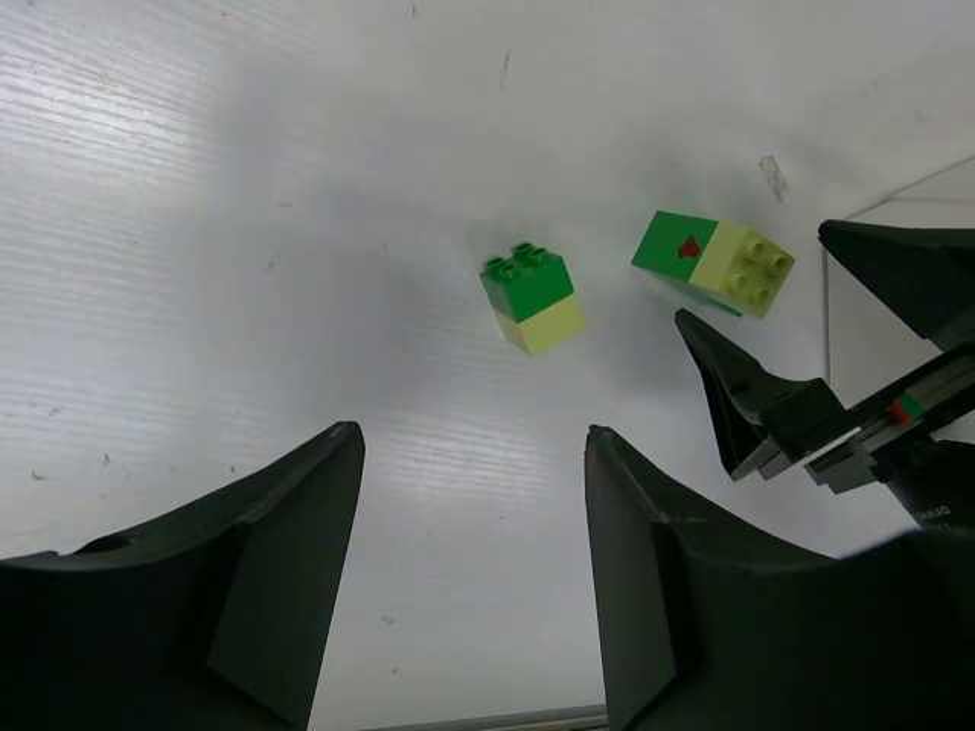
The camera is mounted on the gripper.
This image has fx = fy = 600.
If this image is rotated 90 degrees counterclockwise, would the dark green brick at <664, 252> end up above or below the gripper?
a) below b) above
Answer: b)
Between saying the dark green brick at <664, 252> is on the photo's right and saying it is on the photo's left, which is the mistake, the second or the first?
a) the second b) the first
Answer: a)
